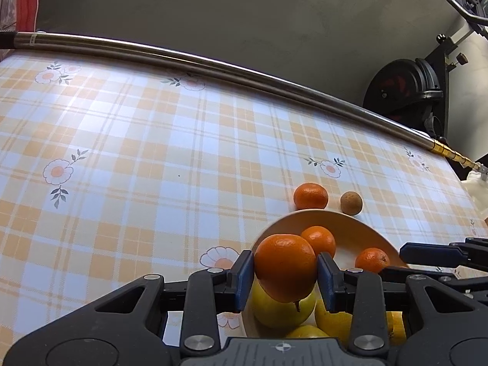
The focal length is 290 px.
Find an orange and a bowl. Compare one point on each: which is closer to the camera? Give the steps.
Orange: at (285, 262), depth ≈ 13.5 cm
Bowl: at (354, 235), depth ≈ 28.9 cm
Comparison: 13.5 < 28.9
Closer to the camera: orange
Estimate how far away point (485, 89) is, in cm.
108.1
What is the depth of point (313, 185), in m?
0.298
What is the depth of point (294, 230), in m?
0.257
